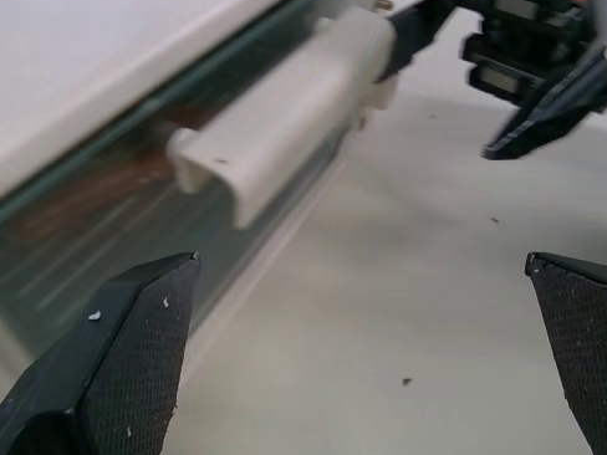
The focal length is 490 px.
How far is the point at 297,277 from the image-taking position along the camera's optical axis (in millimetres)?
317

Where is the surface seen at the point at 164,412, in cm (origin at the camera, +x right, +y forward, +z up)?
(-2.3, 8.2, -3.1)

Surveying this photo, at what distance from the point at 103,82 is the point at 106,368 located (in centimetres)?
10.1

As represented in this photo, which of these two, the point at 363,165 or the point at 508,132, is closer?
the point at 508,132

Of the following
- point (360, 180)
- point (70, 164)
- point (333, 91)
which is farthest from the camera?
point (360, 180)

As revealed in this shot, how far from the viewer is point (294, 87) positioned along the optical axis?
18.6 cm

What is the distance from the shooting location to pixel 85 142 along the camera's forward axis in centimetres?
14.4

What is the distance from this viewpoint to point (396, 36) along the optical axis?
22.4 centimetres

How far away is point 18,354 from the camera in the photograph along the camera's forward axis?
0.551 ft

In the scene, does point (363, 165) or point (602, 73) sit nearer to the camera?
point (602, 73)

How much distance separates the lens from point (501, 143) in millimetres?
181

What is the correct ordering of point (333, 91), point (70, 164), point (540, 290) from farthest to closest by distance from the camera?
1. point (333, 91)
2. point (70, 164)
3. point (540, 290)

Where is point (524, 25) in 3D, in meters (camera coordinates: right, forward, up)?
(0.100, 0.215, 0.091)

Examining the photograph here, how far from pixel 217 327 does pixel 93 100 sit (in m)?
0.179

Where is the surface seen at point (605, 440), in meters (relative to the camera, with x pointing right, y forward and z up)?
(0.048, 0.075, -0.034)

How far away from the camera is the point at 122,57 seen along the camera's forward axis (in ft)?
0.479

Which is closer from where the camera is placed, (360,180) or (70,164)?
(70,164)

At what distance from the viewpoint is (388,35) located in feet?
0.709

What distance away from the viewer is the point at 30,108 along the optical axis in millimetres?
128

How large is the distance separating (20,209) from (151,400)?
0.093 m

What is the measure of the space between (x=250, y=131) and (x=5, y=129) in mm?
72
